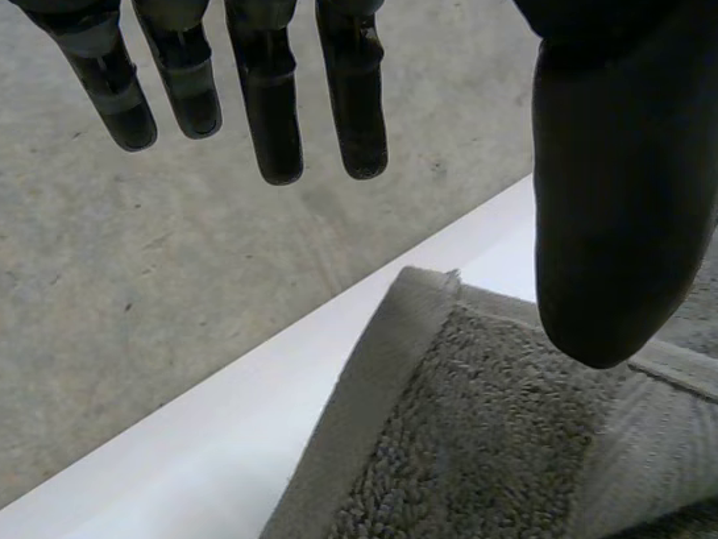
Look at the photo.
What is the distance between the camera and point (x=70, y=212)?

18.3 in

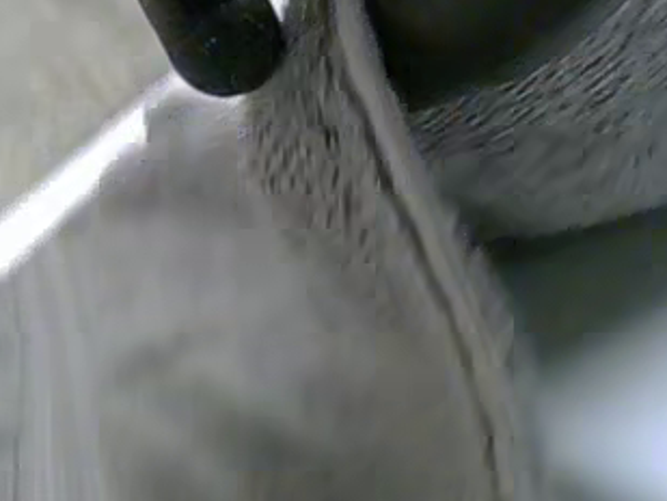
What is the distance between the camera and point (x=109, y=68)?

26.7 in

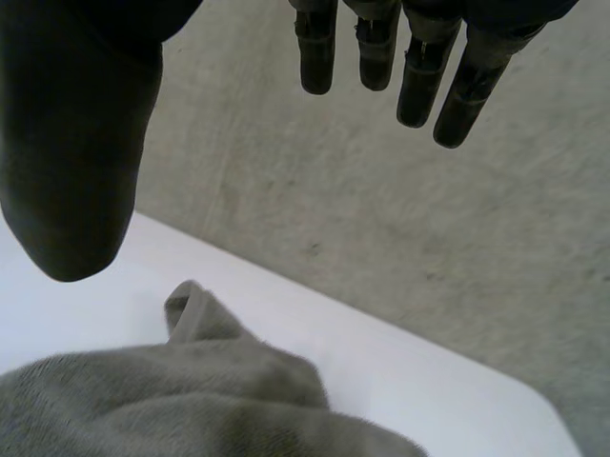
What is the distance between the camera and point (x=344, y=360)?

21.4 in

